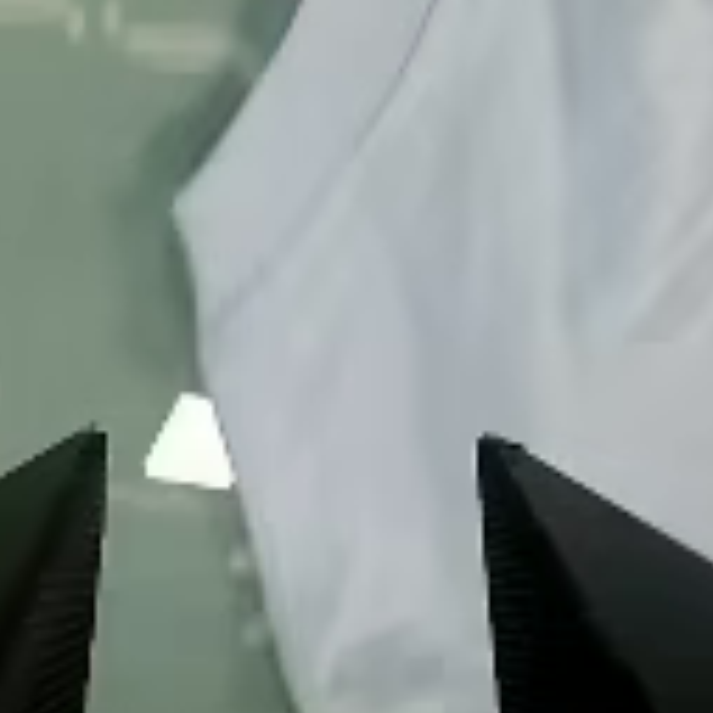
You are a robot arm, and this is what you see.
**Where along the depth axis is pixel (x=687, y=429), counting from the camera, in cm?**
Approx. 35.9 cm.

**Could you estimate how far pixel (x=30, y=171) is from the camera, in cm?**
Approx. 24.9 cm.

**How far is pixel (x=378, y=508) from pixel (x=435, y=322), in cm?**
Approx. 5.4 cm.

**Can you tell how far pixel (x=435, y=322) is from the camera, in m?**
Approx. 0.308 m.

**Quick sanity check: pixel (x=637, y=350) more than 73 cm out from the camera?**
Nope.

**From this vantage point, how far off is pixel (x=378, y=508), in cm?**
Approx. 33.6 cm.

